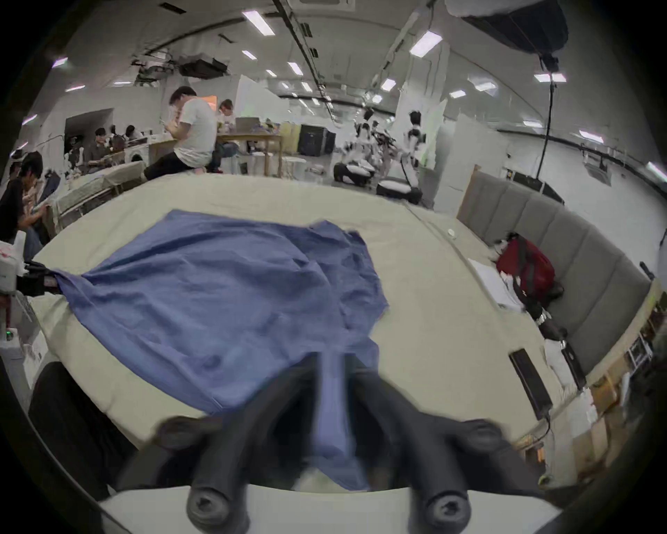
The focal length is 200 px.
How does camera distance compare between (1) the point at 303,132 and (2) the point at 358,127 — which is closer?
(2) the point at 358,127

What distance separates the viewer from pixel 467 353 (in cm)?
27.1

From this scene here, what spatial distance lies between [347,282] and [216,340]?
0.740 feet

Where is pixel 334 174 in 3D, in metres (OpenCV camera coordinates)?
(0.016, -1.755, 3.495)

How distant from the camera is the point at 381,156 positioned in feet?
11.102

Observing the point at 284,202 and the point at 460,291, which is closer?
the point at 460,291

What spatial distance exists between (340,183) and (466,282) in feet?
11.230

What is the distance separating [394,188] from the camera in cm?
268.2

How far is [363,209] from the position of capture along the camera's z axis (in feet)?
2.569

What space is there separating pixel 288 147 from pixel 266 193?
7.290m

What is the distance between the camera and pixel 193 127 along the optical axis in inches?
41.74

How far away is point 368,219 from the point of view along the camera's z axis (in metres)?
0.687

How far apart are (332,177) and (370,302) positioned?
3.990 meters

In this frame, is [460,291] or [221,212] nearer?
[460,291]

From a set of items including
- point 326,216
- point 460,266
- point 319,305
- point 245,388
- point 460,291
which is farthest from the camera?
point 326,216

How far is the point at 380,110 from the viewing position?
573.3 cm

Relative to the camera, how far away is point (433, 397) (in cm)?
20.6

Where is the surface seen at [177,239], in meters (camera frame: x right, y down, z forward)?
(-0.354, -0.063, 0.356)

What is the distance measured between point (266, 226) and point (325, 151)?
25.281 feet

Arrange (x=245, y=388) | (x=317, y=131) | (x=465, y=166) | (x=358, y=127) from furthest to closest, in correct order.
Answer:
1. (x=317, y=131)
2. (x=358, y=127)
3. (x=465, y=166)
4. (x=245, y=388)

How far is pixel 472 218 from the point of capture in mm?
897

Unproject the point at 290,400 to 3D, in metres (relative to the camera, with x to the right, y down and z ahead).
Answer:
(-0.018, 0.054, 0.068)

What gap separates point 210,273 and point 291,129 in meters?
7.949
